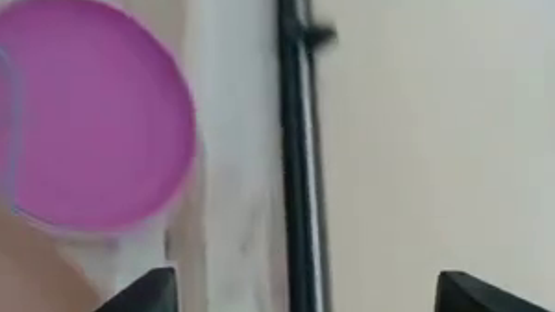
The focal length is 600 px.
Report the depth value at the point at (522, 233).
91.8 centimetres from the camera.
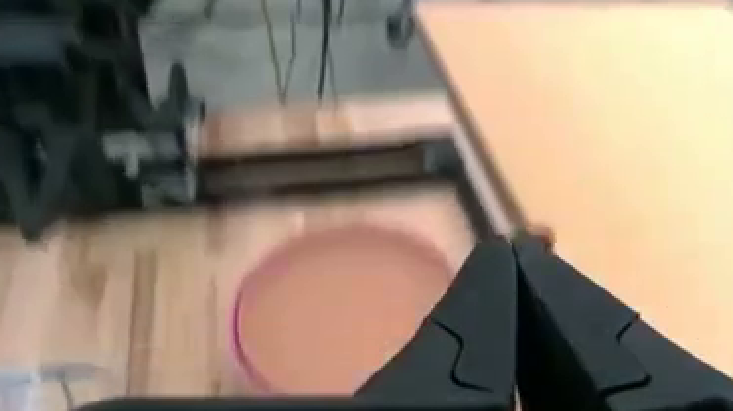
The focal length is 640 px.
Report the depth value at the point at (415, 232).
69.3 centimetres from the camera.
